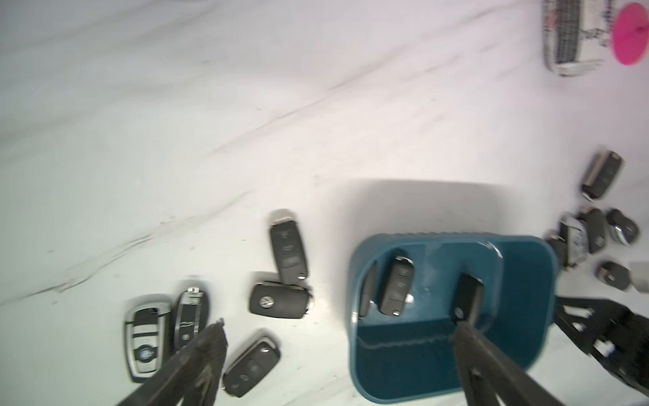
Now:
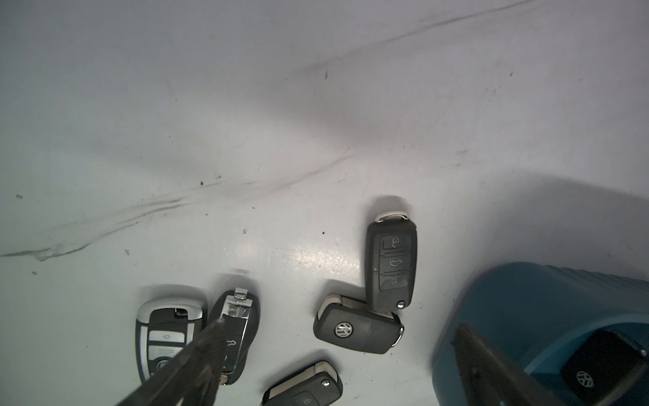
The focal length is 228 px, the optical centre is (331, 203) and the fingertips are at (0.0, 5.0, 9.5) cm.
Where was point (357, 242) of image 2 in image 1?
[265, 241]
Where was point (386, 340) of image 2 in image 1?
[300, 305]
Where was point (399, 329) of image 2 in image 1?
[308, 296]
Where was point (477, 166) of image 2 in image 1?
[329, 182]
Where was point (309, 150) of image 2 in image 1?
[223, 192]
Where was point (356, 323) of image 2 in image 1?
[275, 295]
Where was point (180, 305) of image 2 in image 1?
[153, 305]
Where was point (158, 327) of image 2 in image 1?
[139, 323]
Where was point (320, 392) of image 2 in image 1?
[262, 358]
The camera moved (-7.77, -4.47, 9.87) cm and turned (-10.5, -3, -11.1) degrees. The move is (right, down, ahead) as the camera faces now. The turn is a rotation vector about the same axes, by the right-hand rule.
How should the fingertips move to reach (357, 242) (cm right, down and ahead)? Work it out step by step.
Match in image 1: (265, 241)
Lens distortion: small
Corrected for the turn = (265, 241) rotated by (10.5, 3, 11.1) degrees = (276, 187)
Shift in x = 276 - 357 = -81 px
Pixels from centre = 276 - 331 = -55 px
Depth = (focal length * move right - pixels from centre * move ahead) / shift = (228 * (-7.77) - (-55) * 9.87) / (-81) = (-1771.56 - (-542.85)) / (-81) = -1228.71 / (-81) = 15.2 cm
Right of the camera ~ 1.7 cm
Down from the camera ~ 2.4 cm
Offset = (right, down, depth) - fingertips = (1.7, 2.4, 15.2) - (0.0, 5.0, 9.5) = (1.7, -2.6, 5.7) cm
Would closing now pinch that exact spot? no
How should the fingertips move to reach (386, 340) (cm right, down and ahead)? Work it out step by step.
Match in image 1: (300, 305)
Lens distortion: small
Corrected for the turn = (300, 305) rotated by (10.5, 3, 11.1) degrees = (300, 252)
Shift in y = 252 - 340 = -88 px
Pixels from centre = 252 - 203 = 49 px
Depth = (focal length * move down - pixels from centre * move ahead) / shift = (228 * (-4.47) - 49 * 9.87) / (-88) = (-1019.16 - 483.63) / (-88) = -1502.79 / (-88) = 17.1 cm
Right of the camera ~ 4.1 cm
Down from the camera ~ 9.7 cm
Offset = (right, down, depth) - fingertips = (4.1, 9.7, 17.1) - (0.0, 5.0, 9.5) = (4.1, 4.7, 7.6) cm
Would closing now pinch that exact spot? no
